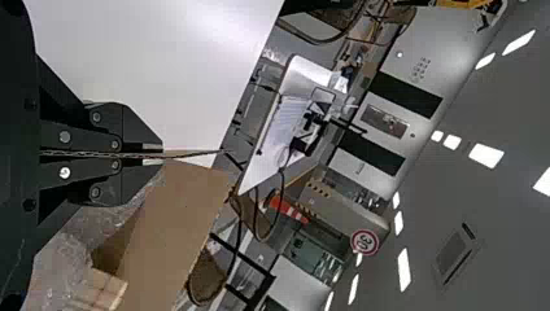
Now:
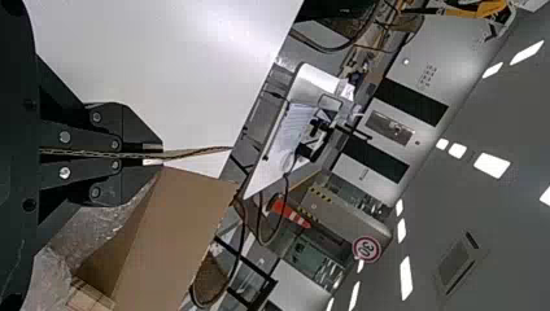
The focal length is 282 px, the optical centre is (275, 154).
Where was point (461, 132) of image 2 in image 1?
[456, 124]
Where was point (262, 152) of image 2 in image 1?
[256, 146]
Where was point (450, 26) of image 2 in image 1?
[443, 18]
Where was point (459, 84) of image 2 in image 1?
[453, 76]
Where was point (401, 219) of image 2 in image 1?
[398, 212]
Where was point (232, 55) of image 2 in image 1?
[217, 42]
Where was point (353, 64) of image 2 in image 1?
[346, 57]
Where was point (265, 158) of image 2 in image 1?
[259, 153]
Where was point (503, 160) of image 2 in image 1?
[497, 149]
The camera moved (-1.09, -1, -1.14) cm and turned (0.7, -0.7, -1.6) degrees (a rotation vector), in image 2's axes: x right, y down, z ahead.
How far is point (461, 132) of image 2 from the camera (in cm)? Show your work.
In image 1: (456, 124)
Lens distortion: small
Without the rotation = (456, 124) rotated by (-0.7, 0.7, 1.6) degrees = (461, 132)
Shift in x = 461 − 461 = 0 px, too small to triangulate
Depth by eye ≈ 699.1 cm
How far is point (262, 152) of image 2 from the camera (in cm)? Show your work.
In image 1: (256, 146)
Lens distortion: small
Without the rotation = (256, 146) rotated by (-0.7, 0.7, 1.6) degrees = (260, 149)
Shift in y = 149 − 152 = -3 px, too small to triangulate
Depth by eye ≈ 106.9 cm
